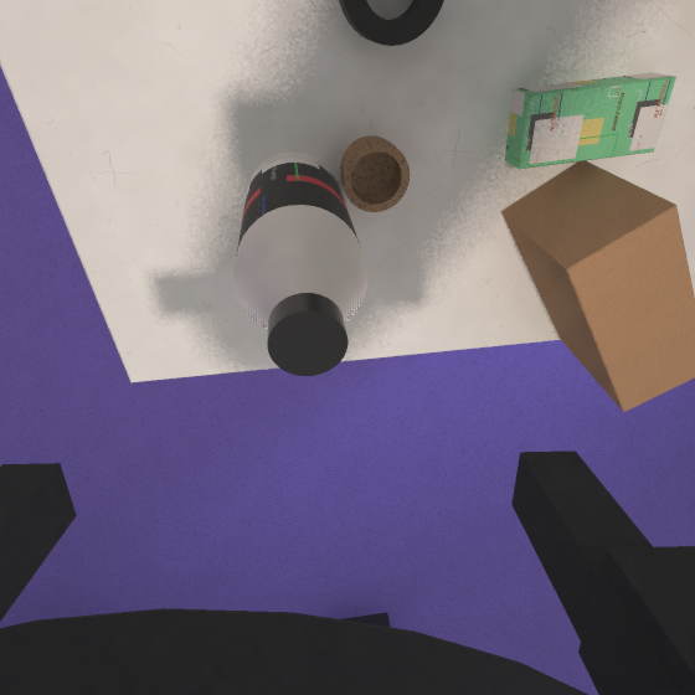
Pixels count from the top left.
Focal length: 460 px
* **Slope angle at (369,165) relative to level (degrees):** 0°
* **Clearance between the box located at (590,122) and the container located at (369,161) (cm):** 6.9 centimeters
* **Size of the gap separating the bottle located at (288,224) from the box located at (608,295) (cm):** 11.3 centimeters
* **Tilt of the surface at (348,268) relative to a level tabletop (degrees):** 61°
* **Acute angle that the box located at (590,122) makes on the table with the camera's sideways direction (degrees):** 5°
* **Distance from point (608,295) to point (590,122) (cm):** 10.4 centimeters
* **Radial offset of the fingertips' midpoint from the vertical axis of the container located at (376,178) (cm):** 5.6 centimeters
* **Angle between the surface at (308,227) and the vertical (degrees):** 29°
